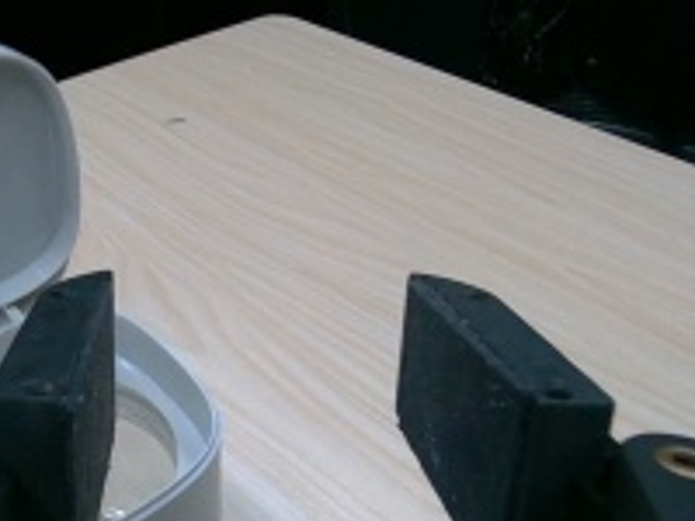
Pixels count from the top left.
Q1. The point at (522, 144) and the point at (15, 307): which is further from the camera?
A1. point at (522, 144)

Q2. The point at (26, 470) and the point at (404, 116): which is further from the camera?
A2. point at (404, 116)

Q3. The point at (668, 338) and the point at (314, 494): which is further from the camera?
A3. point at (668, 338)

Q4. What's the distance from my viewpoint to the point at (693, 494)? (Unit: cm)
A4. 6.9

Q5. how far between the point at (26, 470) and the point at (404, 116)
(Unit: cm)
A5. 51.7

